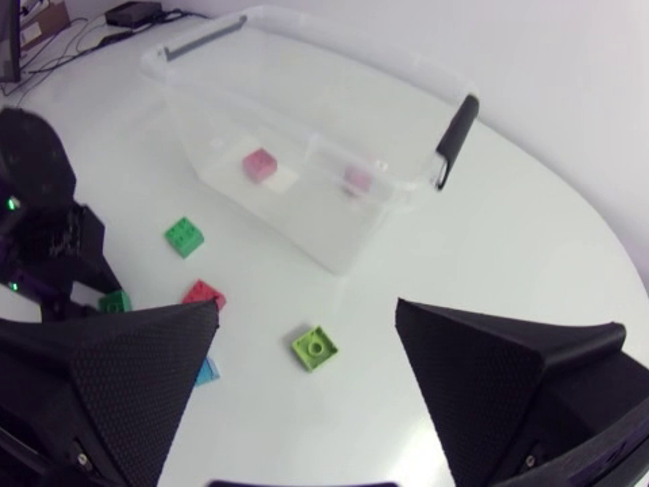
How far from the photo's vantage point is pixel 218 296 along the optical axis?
0.915ft

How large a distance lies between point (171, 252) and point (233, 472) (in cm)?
24.0

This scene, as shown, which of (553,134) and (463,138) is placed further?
(553,134)

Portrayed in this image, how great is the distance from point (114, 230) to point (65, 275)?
12.7 cm

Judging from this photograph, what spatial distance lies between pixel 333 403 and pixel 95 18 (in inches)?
60.75

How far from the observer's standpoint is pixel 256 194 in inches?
11.65

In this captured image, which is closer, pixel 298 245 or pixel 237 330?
pixel 237 330

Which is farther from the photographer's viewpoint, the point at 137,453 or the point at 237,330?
the point at 237,330

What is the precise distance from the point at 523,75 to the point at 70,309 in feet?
2.337

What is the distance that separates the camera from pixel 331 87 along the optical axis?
330mm

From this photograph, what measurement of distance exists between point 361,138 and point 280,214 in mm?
147

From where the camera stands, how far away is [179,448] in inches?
8.48

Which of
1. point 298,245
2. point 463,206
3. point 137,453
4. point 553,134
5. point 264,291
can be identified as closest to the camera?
point 137,453

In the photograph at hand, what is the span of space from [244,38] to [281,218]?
228 millimetres

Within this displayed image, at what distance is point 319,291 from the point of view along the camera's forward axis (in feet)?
1.032

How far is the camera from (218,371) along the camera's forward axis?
10.10 inches

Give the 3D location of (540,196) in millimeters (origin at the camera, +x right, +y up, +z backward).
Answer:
(379, 76, -438)

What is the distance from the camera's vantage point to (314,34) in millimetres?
290

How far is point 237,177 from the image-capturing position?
29.1 cm

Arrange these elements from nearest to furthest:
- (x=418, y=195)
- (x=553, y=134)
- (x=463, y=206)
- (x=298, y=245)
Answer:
(x=418, y=195) → (x=298, y=245) → (x=463, y=206) → (x=553, y=134)

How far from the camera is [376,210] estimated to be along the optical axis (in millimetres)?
200

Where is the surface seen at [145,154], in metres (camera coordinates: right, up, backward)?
(-0.260, 0.127, -0.380)

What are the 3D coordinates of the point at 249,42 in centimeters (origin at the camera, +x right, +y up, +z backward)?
(-9.1, 24.8, -31.3)
